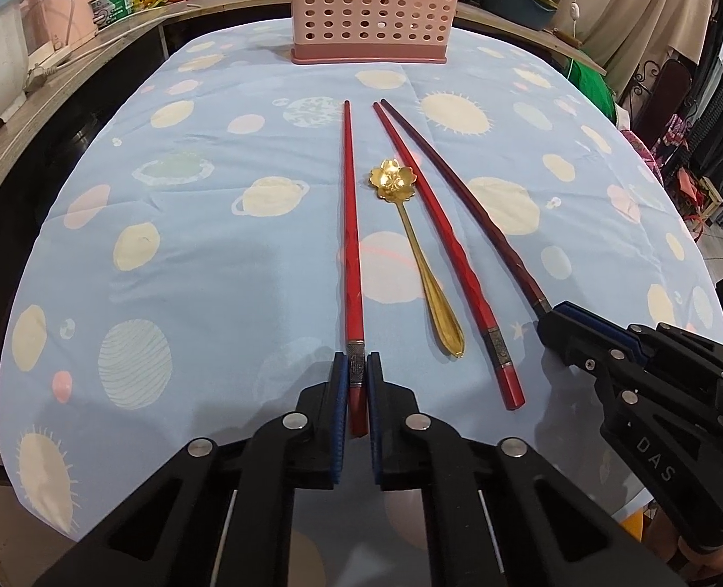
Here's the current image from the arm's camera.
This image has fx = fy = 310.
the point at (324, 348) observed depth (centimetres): 13.4
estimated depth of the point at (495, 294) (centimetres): 15.2
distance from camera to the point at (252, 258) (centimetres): 15.1
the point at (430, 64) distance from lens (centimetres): 28.0
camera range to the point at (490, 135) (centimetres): 22.0
